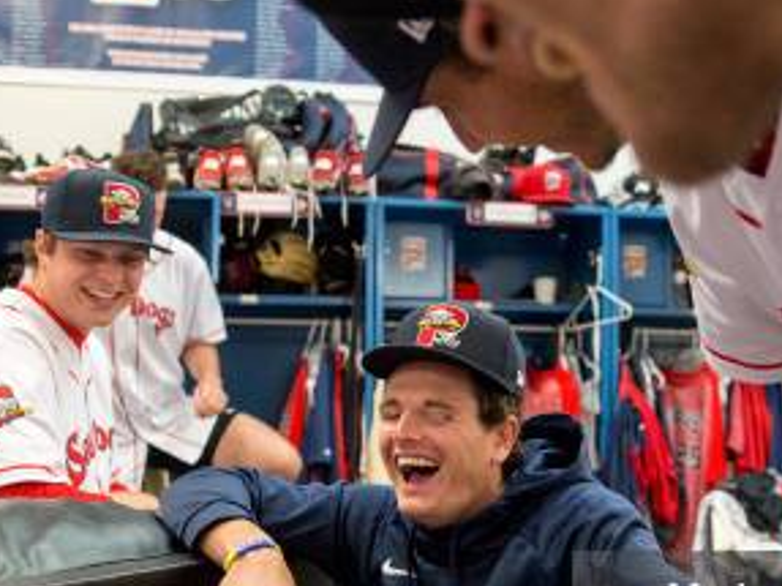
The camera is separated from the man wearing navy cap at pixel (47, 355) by 264cm.
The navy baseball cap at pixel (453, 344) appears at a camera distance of 184cm.
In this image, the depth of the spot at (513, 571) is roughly 170cm.
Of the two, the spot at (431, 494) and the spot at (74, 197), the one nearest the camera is the spot at (431, 494).
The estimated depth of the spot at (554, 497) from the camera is 174cm.
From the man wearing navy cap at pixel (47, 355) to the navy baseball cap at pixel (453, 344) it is 108cm.
